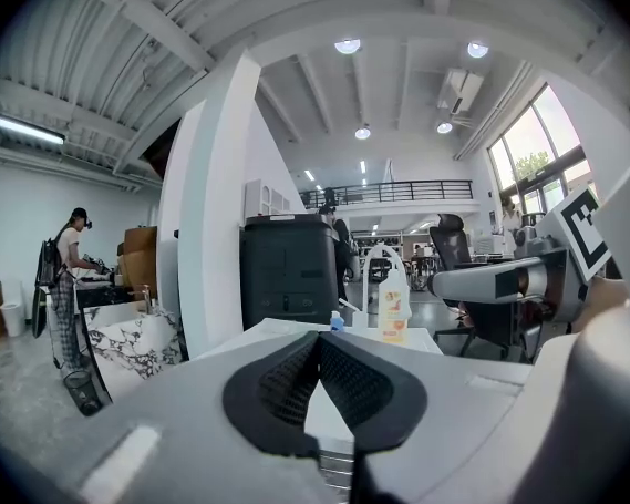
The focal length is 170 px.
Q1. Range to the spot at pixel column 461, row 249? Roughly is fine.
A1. about 125 centimetres

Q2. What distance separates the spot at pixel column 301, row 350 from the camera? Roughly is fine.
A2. about 8 centimetres

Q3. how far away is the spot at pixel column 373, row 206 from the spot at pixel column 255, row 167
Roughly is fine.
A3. about 461 centimetres

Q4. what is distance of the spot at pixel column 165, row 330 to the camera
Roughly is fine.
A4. about 65 centimetres

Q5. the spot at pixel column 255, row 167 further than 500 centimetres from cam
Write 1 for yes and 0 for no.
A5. 0

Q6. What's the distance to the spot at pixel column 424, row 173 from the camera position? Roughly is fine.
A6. about 516 centimetres

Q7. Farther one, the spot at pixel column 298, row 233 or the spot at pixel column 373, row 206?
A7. the spot at pixel column 373, row 206

